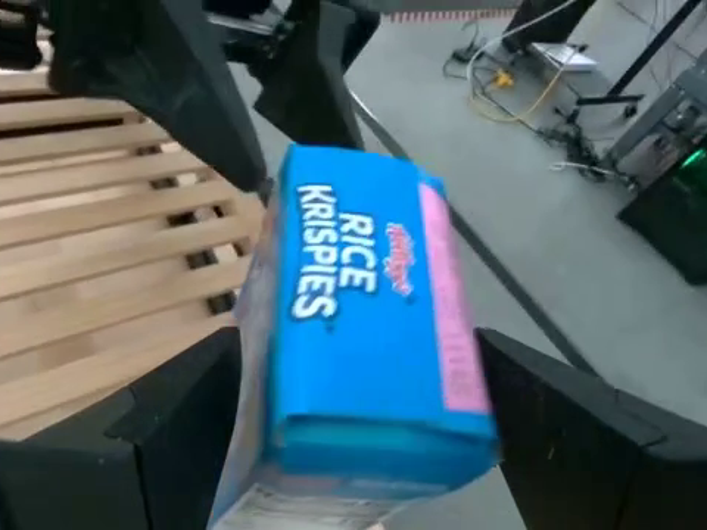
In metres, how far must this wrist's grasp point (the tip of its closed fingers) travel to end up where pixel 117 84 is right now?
0.124

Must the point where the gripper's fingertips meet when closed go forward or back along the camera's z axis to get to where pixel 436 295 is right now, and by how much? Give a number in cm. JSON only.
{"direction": "back", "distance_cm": 2.2}

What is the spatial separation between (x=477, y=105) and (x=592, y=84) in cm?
87.4

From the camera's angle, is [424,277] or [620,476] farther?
[424,277]

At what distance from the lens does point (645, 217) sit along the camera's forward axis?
7.577 feet

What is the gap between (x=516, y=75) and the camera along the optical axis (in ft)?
9.871

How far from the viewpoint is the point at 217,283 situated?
22.1 centimetres

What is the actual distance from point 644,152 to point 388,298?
9.959 feet

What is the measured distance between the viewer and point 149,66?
0.148 meters

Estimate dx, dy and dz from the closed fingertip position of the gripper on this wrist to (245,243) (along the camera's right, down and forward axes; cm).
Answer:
(-5.8, -3.0, 13.4)

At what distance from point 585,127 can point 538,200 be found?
873 mm

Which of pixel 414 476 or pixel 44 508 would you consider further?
pixel 414 476

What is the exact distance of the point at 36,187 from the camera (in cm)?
21.9

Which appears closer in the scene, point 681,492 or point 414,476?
point 681,492

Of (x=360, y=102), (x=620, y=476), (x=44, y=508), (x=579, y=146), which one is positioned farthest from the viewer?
(x=579, y=146)

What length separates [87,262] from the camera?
0.205 metres

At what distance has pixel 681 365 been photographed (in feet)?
6.187

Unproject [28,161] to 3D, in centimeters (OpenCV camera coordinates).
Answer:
(-16.7, -5.3, 22.9)

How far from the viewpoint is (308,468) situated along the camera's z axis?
0.237 ft

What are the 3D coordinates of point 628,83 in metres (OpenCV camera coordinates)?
(1.587, -1.057, 2.890)

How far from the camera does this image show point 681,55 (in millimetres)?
2910

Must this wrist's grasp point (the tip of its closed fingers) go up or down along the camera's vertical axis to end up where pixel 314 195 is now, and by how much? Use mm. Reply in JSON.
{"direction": "up", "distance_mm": 33}

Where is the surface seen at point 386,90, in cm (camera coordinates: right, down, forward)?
(16.1, -88.0, 242.5)

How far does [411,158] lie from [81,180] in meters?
1.993

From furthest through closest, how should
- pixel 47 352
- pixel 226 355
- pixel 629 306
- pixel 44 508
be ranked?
pixel 629 306
pixel 47 352
pixel 226 355
pixel 44 508

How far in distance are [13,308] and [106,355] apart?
1.79 inches

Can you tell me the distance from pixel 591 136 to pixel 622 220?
0.631 metres
